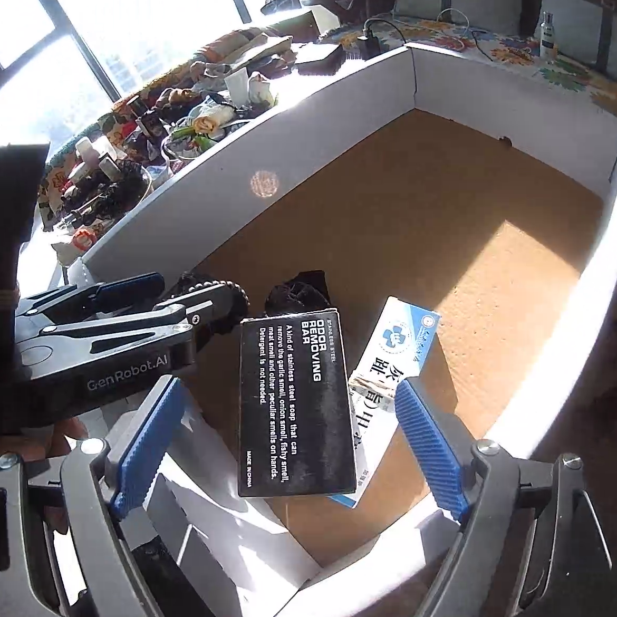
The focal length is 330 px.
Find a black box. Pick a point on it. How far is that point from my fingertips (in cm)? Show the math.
Where the fingertips would meet: at (289, 383), depth ≈ 12.9 cm
Black box: at (295, 434), depth ≈ 15.8 cm
Ahead = object depth − fingertip depth = 15.8 − 12.9 = 2.9 cm
Right of the fingertips ≈ 0.3 cm
Down from the fingertips ≈ 3.7 cm
Distance = √(ahead² + right² + down²) = √(2.9² + 0.3² + 3.7²) = 4.7 cm
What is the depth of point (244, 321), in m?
0.197
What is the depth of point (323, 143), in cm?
33.0
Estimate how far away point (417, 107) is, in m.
0.375
